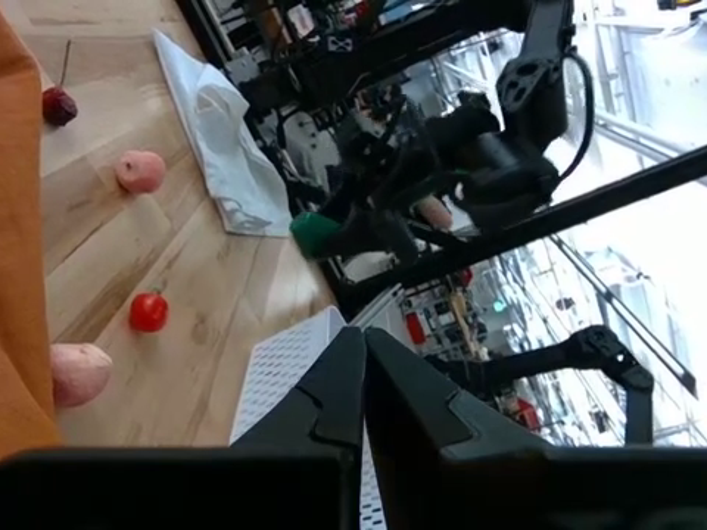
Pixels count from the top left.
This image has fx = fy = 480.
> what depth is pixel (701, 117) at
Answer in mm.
~2947 millimeters.
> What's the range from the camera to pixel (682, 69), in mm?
~3005 millimeters.
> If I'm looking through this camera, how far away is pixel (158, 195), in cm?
~38 centimeters.
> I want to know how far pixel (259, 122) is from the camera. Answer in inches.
~28 inches.
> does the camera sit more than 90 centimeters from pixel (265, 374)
No.
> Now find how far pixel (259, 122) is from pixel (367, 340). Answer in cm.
~66 centimeters.
